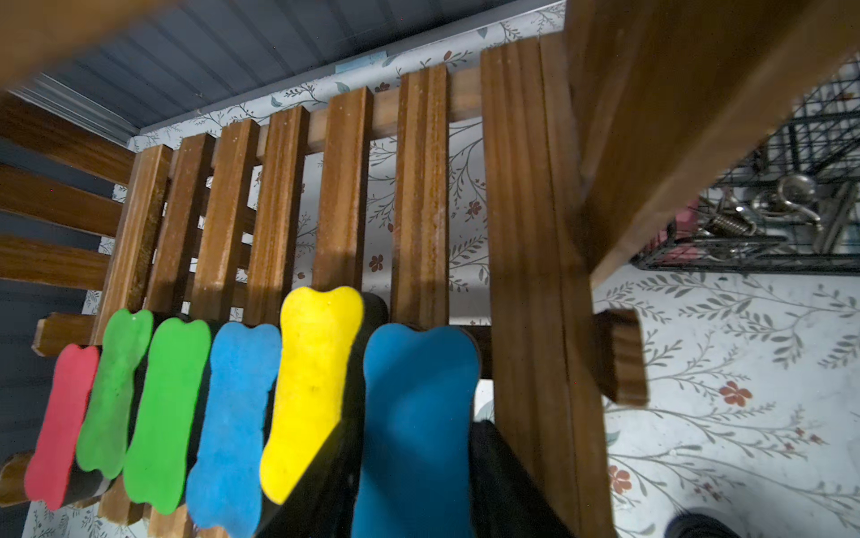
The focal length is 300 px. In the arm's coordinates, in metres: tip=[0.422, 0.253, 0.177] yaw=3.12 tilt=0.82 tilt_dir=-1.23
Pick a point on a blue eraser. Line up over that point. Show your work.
Blue eraser: at (418, 409)
Spot straight below the gripper: (418, 435)
Error right in the picture ~ 0.004 m
Error up in the picture ~ 0.009 m
Picture right, in the arm's axes = (cos(yaw), sin(yaw)) = (cos(3.12), sin(3.12)) = (-1.000, 0.022)
Picture up, in the arm's axes = (-sin(yaw), cos(yaw)) = (-0.022, -1.000)
Move = error right * picture right + error up * picture up = 0.004 * (-1.000, 0.022) + 0.009 * (-0.022, -1.000) = (-0.004, -0.009) m
New position = tip + move = (0.422, 0.253) + (-0.004, -0.009) = (0.418, 0.244) m
Distance to move = sqrt((-0.004)**2 + (-0.009)**2) = 0.010 m
Lined up to begin with (within 0.02 m)? 0.010 < 0.02, so yes
